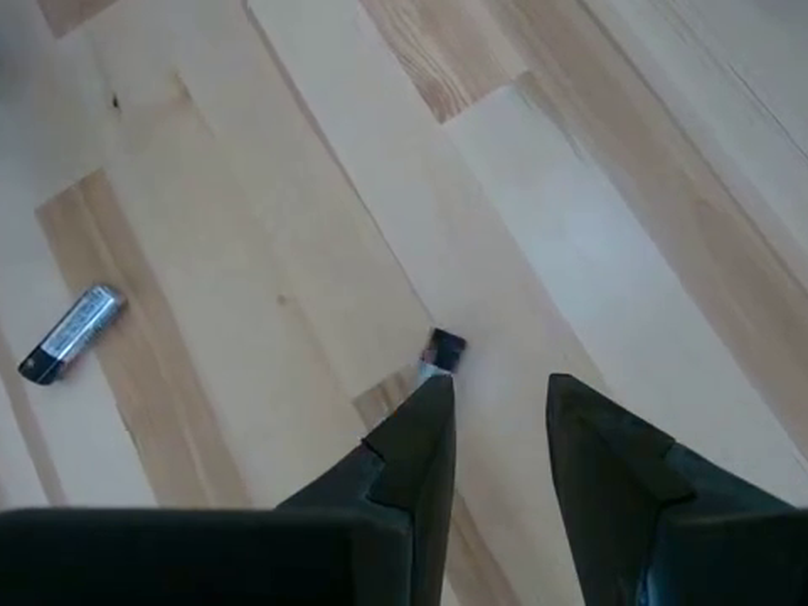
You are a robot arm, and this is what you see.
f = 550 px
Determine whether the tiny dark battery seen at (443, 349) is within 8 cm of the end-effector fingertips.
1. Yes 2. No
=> 2
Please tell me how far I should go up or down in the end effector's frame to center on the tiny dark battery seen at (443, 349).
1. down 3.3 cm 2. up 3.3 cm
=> 1
